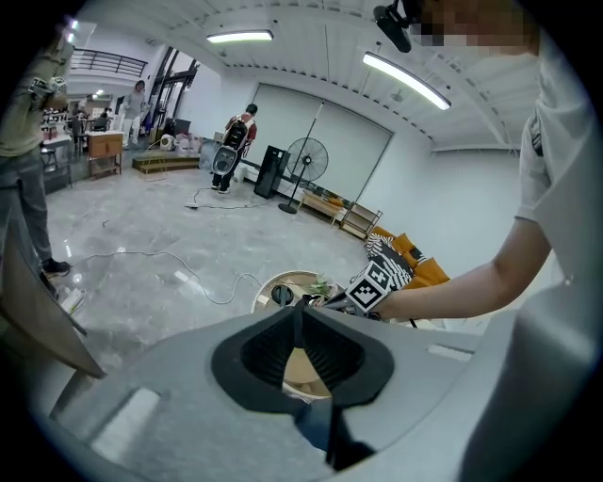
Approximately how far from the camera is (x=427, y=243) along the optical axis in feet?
6.434

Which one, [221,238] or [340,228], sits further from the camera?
[340,228]

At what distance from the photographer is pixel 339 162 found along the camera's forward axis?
124.72 inches

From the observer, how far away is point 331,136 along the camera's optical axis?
9.685ft

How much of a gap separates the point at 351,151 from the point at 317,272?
9.984 ft

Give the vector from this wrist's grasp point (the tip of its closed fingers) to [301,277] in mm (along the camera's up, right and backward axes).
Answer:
(-169, 5, -661)

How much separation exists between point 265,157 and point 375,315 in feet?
10.059

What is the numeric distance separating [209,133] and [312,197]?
3470 mm

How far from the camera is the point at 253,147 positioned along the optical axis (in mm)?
3319

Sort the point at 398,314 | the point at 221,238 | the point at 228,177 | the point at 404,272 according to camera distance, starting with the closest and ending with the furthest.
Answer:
the point at 398,314
the point at 221,238
the point at 404,272
the point at 228,177

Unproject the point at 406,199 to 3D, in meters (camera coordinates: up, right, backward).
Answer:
(0.935, 2.616, -2.936)

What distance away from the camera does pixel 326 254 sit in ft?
6.664

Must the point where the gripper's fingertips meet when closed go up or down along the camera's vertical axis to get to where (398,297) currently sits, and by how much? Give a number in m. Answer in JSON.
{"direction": "down", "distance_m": 0.078}

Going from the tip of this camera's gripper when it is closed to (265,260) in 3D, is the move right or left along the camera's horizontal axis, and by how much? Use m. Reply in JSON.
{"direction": "left", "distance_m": 0.360}

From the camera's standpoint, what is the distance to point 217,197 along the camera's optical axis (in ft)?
6.991

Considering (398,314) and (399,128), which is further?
(399,128)

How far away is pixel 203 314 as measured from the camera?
0.750 m

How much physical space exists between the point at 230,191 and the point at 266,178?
2.536 ft

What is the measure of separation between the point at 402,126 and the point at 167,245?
4.644 m

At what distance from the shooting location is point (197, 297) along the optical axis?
32.10 inches

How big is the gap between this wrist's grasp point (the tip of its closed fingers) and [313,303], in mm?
327

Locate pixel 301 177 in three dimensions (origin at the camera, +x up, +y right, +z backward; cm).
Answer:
(117.9, 4.8, -267.1)

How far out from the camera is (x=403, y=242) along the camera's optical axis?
7.715 ft

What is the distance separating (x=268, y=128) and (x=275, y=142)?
42.6 centimetres

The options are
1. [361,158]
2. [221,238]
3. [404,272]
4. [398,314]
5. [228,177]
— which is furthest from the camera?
[361,158]

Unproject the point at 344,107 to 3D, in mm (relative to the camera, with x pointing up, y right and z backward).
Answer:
(3057, 1056, -2571)

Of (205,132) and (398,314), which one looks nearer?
(398,314)
